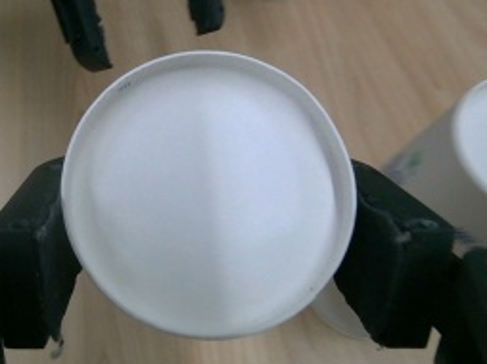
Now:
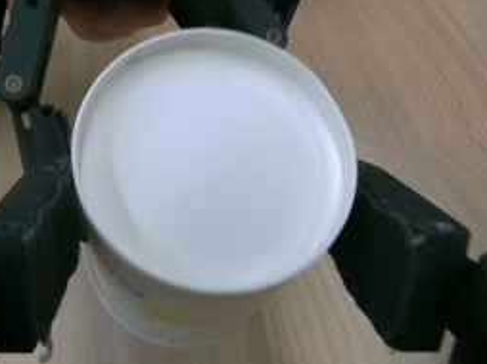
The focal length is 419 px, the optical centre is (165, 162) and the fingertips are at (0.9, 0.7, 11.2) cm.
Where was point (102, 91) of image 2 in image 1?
[89, 120]
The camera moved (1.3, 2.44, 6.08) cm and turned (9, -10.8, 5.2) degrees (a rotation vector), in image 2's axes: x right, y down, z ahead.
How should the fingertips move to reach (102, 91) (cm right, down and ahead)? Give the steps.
Match in image 1: (89, 120)
Lens distortion: small
With the camera's turn undone = (89, 120) rotated by (-9, 10.8, -5.2) degrees = (168, 190)
Shift in y = 190 − 91 = 99 px
Pixels from centre = 190 − 162 = 28 px
Depth = (focal length × move down − pixels from centre × move ahead) / shift = (419 × 2.44 − 28 × 6.08) / 99 = (1022.36 − 170.24) / 99 = 852.12 / 99 = 8.6 cm
Right of the camera = (x − centre x) × depth / focal length = (102 − 165) × 8.6 / 419 = -1.3 cm
Down from the camera = (y − centre y) × depth / focal length = (91 − 162) × 8.6 / 419 = -1.5 cm
From the fingertips = (right, down, depth) − fingertips = (-1.3, -1.5, 8.6) − (0.9, 0.7, 11.2) = (-2.2, -2.2, -2.6) cm
Between the fingers? no
